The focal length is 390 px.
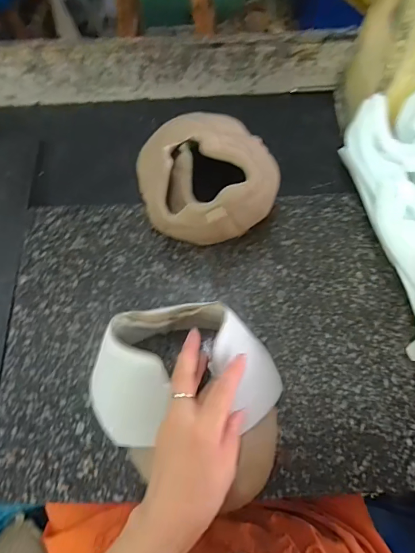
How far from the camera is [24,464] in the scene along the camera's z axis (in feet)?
1.337

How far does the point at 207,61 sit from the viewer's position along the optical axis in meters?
0.546

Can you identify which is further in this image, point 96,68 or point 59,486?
point 96,68

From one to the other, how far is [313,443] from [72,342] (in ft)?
0.938

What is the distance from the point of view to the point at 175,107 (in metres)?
0.615

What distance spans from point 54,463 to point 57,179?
1.205 ft

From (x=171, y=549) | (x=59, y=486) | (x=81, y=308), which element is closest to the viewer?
(x=171, y=549)

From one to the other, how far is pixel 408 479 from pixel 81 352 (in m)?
0.366

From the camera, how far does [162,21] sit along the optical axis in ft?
4.948

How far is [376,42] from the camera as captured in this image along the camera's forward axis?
0.488m

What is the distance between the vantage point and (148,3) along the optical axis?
1.457 meters

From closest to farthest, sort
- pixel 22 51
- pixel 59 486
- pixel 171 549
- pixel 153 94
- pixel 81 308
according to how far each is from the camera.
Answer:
1. pixel 171 549
2. pixel 59 486
3. pixel 81 308
4. pixel 22 51
5. pixel 153 94

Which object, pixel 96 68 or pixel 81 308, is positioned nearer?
pixel 81 308

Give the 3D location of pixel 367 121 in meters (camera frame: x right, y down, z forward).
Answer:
(0.186, -0.181, 0.457)

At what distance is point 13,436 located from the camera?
41.8 centimetres

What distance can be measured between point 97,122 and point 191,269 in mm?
286

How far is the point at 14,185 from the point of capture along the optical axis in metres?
0.539

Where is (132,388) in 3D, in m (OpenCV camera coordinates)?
(-0.072, 0.109, 0.380)

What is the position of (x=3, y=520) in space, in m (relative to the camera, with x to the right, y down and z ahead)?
(-0.469, 0.560, 0.902)

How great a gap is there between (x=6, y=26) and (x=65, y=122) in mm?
974

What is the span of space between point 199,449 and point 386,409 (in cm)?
22.1

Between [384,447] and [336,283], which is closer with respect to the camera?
[384,447]

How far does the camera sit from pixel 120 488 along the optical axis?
1.303ft
